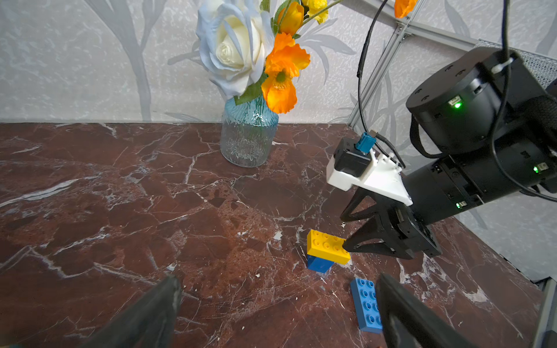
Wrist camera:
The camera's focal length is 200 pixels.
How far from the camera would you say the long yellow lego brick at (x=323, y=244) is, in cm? 30.1
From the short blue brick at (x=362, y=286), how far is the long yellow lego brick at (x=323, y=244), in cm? 9.7
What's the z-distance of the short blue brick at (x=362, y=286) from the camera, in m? 0.315
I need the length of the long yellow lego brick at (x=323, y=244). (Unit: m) 0.067
